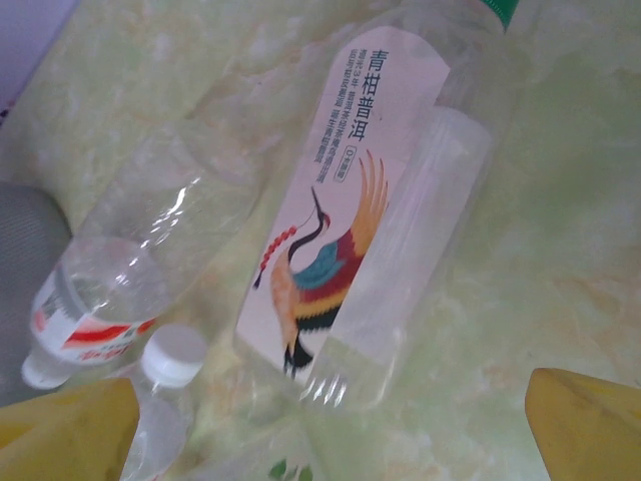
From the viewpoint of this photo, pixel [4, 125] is 0.41 m away.
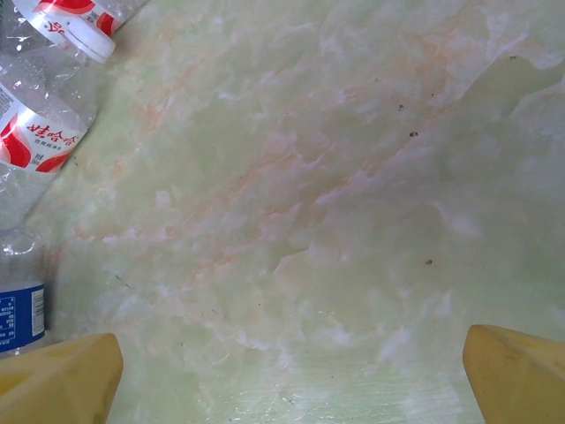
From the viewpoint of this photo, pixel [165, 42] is 0.28 m away.
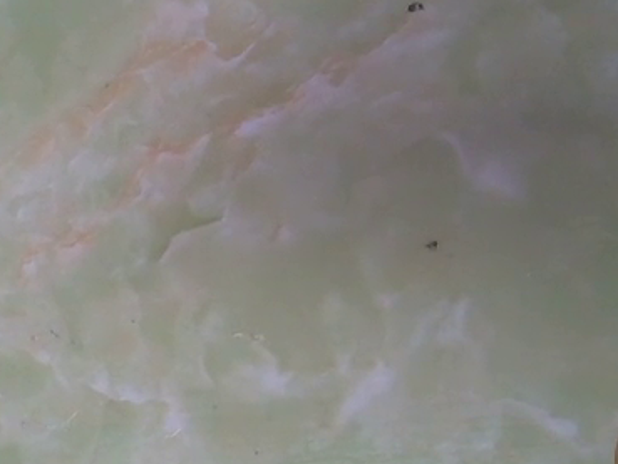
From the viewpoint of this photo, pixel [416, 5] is 0.19 m away.
